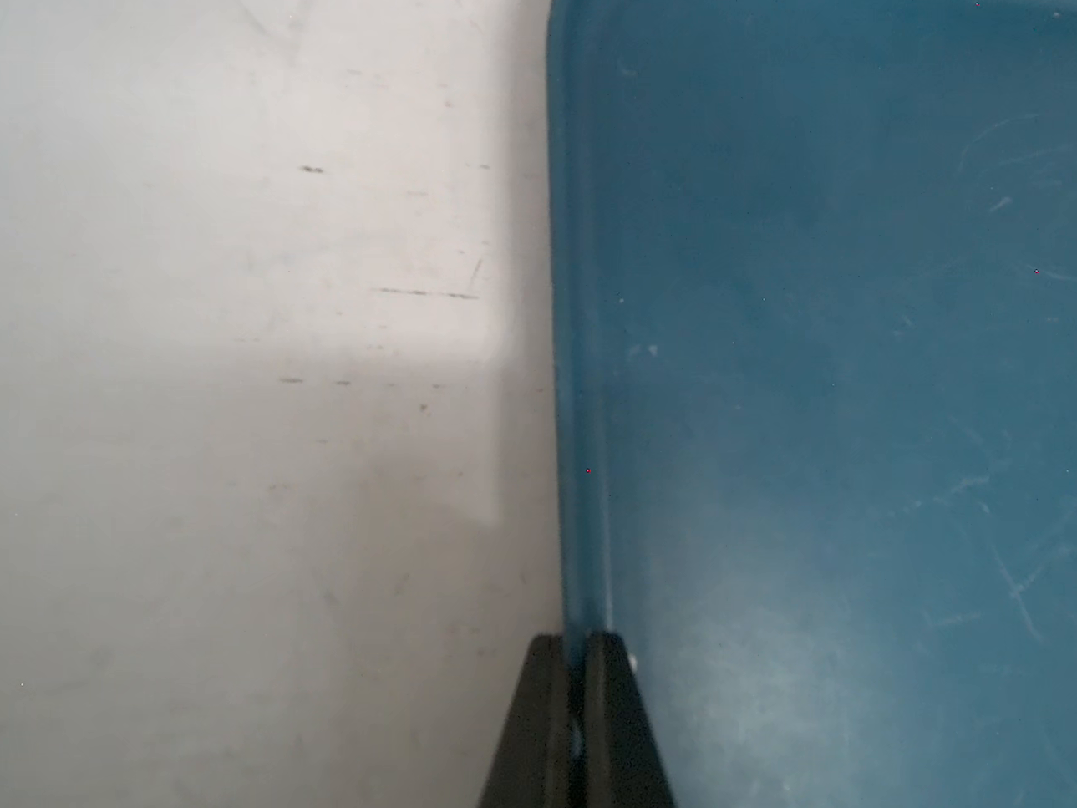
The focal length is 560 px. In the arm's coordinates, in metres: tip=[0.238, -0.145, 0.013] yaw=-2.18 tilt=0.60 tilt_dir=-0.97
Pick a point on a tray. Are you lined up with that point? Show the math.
Tray: pixel (978, 174)
Spot straight below the gripper: (587, 656)
Offset right in the picture ≈ 0.084 m
Offset up in the picture ≈ 0.083 m
Picture right, in the arm's axes = (cos(yaw), sin(yaw)) = (cos(-2.18), sin(-2.18)) = (-0.572, -0.820)
Picture up, in the arm's axes = (-sin(yaw), cos(yaw)) = (0.820, -0.572)
Move = offset right * picture right + offset up * picture up = 0.084 * (-0.572, -0.820) + 0.083 * (0.820, -0.572) = (0.020, -0.116) m
Goal = tip + move = (0.238, -0.145) + (0.020, -0.116) = (0.258, -0.261) m
Distance to move = sqrt(0.020^2 + (-0.116)^2) = 0.118 m
Lined up (within 0.02 m)? 0.118 >= 0.02, so no
